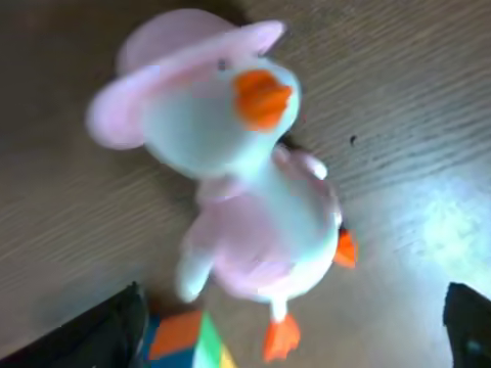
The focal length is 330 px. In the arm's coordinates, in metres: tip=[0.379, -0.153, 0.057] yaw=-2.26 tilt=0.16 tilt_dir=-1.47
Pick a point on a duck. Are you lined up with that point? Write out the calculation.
Duck: at (250, 194)
Spot straight below the gripper: (282, 278)
Gap right in the image: about -0.010 m
Gap up in the image: about 0.027 m
Image right, in the arm's axes = (cos(yaw), sin(yaw)) = (cos(-2.26), sin(-2.26)) = (-0.636, -0.772)
Image up, in the arm's axes = (-sin(yaw), cos(yaw)) = (0.772, -0.636)
Move = gap right * image right + gap up * image up = -0.010 * (-0.636, -0.772) + 0.027 * (0.772, -0.636) = (0.027, -0.009) m
Target = tip + move = (0.379, -0.153) + (0.027, -0.009) = (0.406, -0.162) m
Length of the move = sqrt(0.027^2 + (-0.009)^2) = 0.028 m
Lined up (within 0.02 m)? 0.028 >= 0.02, so no
